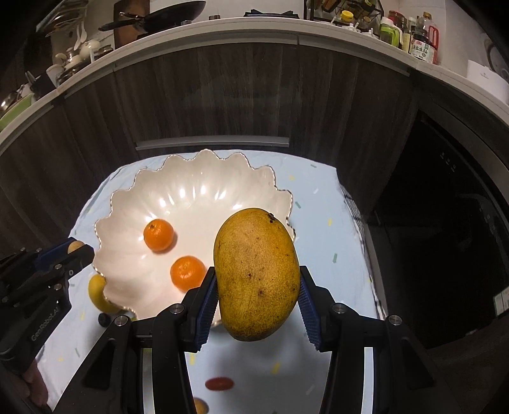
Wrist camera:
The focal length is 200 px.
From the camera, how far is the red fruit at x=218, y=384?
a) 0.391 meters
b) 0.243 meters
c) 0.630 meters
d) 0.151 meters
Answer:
d
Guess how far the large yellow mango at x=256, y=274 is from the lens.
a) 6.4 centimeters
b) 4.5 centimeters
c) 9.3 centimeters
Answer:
c
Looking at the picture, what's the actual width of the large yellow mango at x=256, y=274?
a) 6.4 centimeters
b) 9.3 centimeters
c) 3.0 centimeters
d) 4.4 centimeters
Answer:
d
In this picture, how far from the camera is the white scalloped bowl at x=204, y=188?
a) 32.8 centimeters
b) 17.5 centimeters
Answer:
a
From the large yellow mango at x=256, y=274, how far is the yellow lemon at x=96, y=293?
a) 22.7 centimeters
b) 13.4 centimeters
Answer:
a
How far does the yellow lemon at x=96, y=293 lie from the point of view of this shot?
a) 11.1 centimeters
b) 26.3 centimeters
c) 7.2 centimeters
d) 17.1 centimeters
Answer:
d
